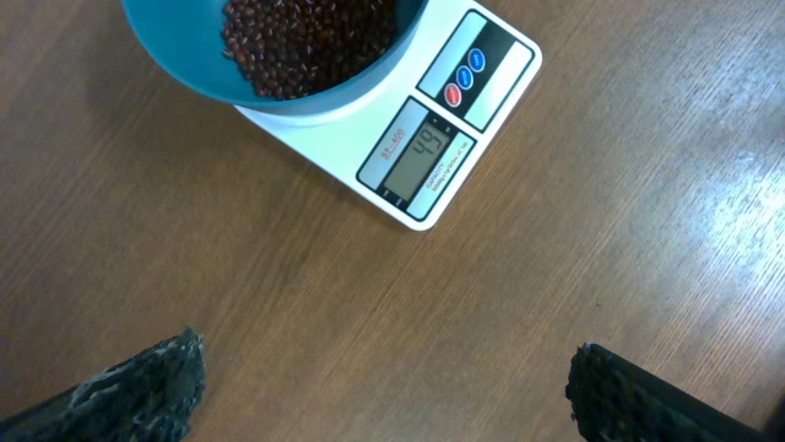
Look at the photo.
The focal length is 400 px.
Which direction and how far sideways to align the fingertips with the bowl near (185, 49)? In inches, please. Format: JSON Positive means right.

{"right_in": -4.7}

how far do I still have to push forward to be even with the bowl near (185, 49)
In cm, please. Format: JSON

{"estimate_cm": 17.8}

